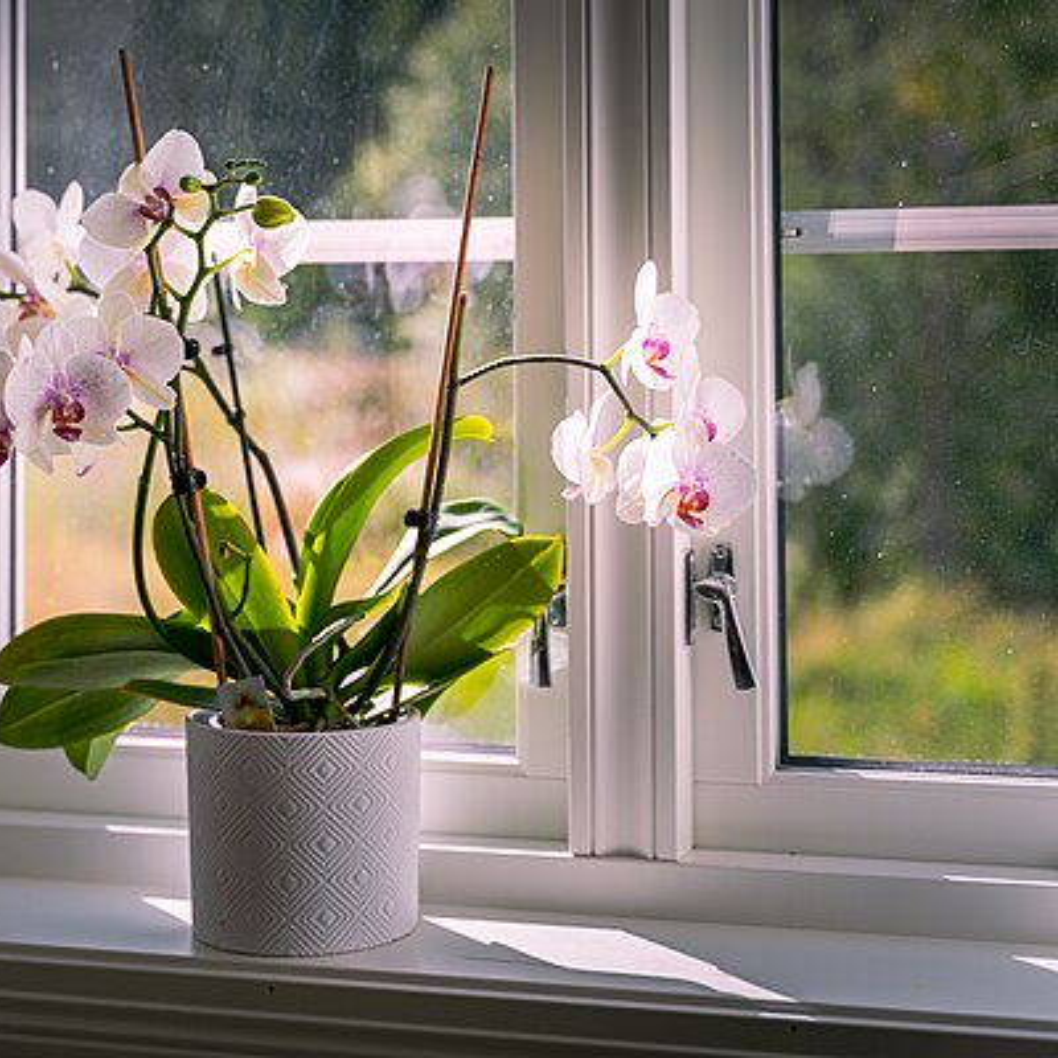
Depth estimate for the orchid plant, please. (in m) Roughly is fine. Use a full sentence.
The distance between the camera and the orchid plant comes out to 1.6 m.
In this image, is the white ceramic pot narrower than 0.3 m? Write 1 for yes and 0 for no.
1
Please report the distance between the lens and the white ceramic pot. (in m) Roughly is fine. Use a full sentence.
Seen from the camera, the white ceramic pot lies at a depth of 1.7 m.
